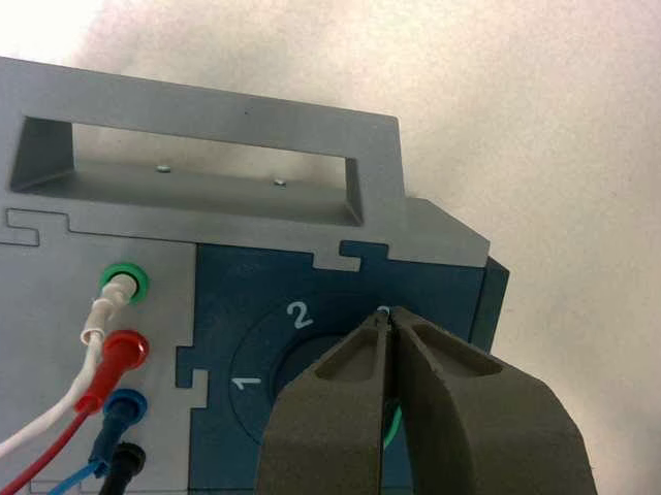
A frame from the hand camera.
- What depth would a depth sensor at the camera report for pixel column 588, row 381 in centimeters? Number only.
= 29.1
- Range to the grey handle at pixel column 200, row 155 in centimeters? Number only.
= 22.0
- Depth-wise, pixel column 319, row 170 or pixel column 453, row 260: which comes first?
= pixel column 453, row 260
- Depth estimate for pixel column 297, row 215, please. (in centimeters) Number only.
= 15.2
- What is the depth value of pixel column 653, row 237 in centimeters? Number only.
= 26.3
- Please tell me the depth of pixel column 100, row 281 as seen from the camera. (in centimeters) Number only.
= 14.3
- Could you tell me how far apart pixel column 170, row 143 and the grey handle at pixel column 200, row 155 really are in centimeters? Number only.
= 1.4
